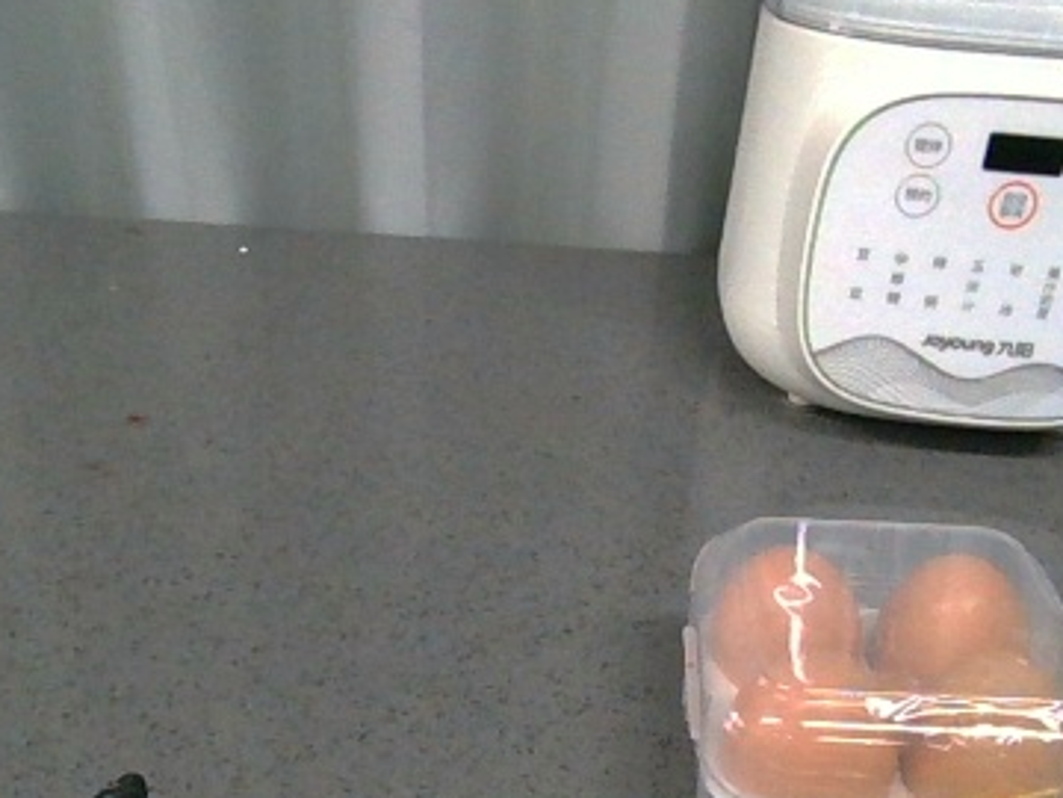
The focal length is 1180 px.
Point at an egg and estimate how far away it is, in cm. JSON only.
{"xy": [958, 613], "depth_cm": 31.7}
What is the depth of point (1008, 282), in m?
0.48
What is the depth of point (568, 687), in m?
0.37
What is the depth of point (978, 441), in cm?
54.0
